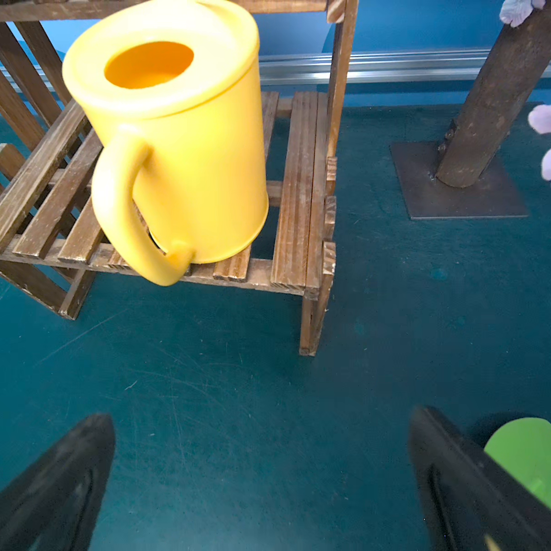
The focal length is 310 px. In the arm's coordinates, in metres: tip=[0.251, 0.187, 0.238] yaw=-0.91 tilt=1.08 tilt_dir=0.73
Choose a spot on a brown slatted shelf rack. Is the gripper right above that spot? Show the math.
Brown slatted shelf rack: pixel (14, 242)
Going straight down, the gripper lands at: (280, 475)
Error right in the image ≈ -0.213 m
Error up in the image ≈ 0.148 m
Image right, in the arm's axes = (cos(yaw), sin(yaw)) = (cos(-0.91), sin(-0.91)) = (0.614, -0.790)
Image up, in the arm's axes = (-sin(yaw), cos(yaw)) = (0.790, 0.614)
Move = error right × image right + error up × image up = -0.213 × (0.614, -0.790) + 0.148 × (0.790, 0.614) = (-0.014, 0.259) m
New position = tip + move = (0.251, 0.187) + (-0.014, 0.259) = (0.237, 0.446) m
Length of the move = √((-0.014)² + 0.259²) = 0.259 m
Lined up (within 0.02 m)? 0.259 ≥ 0.02, so no
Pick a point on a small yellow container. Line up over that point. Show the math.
Small yellow container: pixel (161, 67)
Going straight down, the gripper lands at: (280, 475)
Error right in the image ≈ -0.047 m
Error up in the image ≈ 0.155 m
Image right, in the arm's axes = (cos(yaw), sin(yaw)) = (cos(-0.91), sin(-0.91)) = (0.614, -0.790)
Image up, in the arm's axes = (-sin(yaw), cos(yaw)) = (0.790, 0.614)
Move = error right × image right + error up × image up = -0.047 × (0.614, -0.790) + 0.155 × (0.790, 0.614) = (0.094, 0.132) m
New position = tip + move = (0.251, 0.187) + (0.094, 0.132) = (0.345, 0.319) m
Length of the move = √(0.094² + 0.132²) = 0.162 m
Lined up before moving (within 0.02 m)? 0.162 ≥ 0.02, so no
